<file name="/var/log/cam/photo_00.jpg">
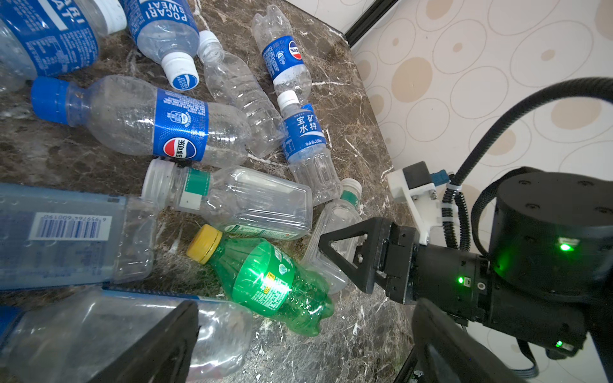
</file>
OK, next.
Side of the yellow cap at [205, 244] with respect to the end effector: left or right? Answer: left
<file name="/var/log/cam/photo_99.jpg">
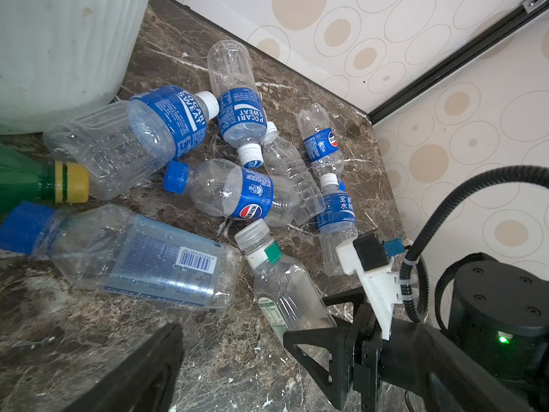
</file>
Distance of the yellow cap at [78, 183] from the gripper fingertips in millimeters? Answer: 199
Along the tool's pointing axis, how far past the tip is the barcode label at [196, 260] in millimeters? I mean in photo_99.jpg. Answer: 99
